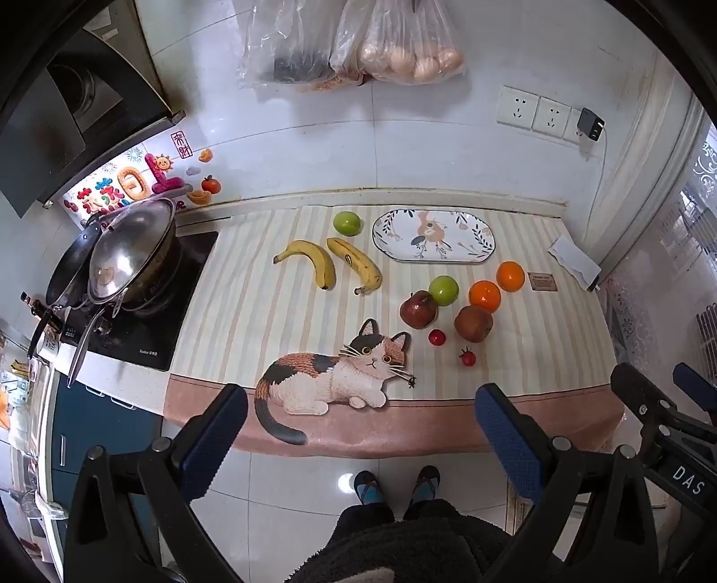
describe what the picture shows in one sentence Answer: A top-down view of a kitchen counter with a striped cloth, fruit and a decorated plate on it, a hob with pans to the left, and black gripper arms in the foreground.
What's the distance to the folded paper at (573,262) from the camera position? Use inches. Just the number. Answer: 20.3
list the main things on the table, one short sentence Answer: Bananas, green and dark red round fruits, orange fruits, two small tomatoes, a patterned plate and a folded white paper or cloth.
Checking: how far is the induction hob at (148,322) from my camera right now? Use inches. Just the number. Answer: 21.0
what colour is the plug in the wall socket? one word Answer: Black
